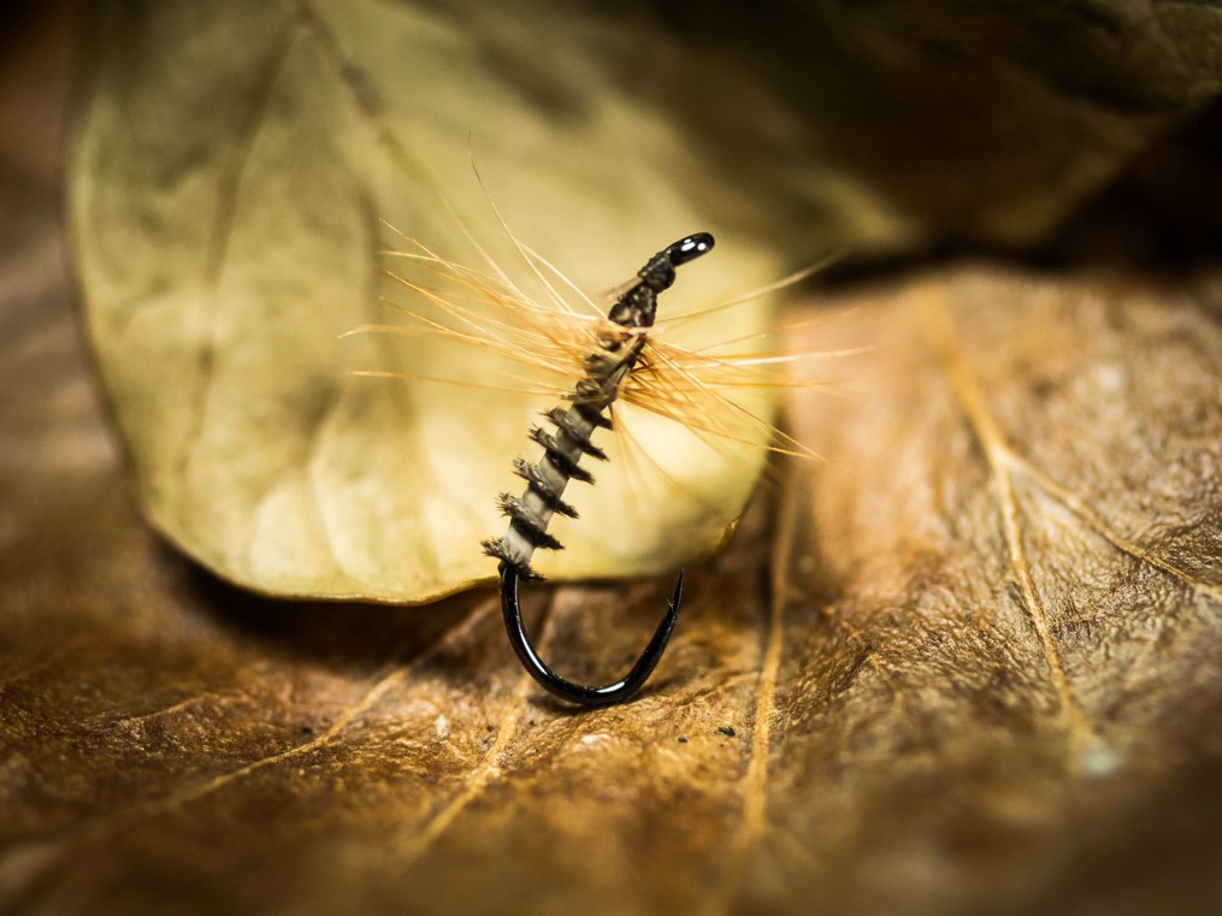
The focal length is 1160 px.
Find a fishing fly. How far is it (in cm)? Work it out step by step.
Pixel: (597, 401)
Edges: (502, 222), (649, 675)
Size in pixels = sqrt((649 - 502)**2 + (675 - 222)**2) = 476 px
True size ~ 1.6 cm
Distance from the camera = focal length * true size / size in pixels = 1160 * 1.6 / 476 = 3.9 cm
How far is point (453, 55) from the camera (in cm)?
4.2
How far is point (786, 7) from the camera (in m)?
0.04
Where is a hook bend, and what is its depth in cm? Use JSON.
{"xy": [568, 685], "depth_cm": 3.5}
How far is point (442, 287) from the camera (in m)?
0.04
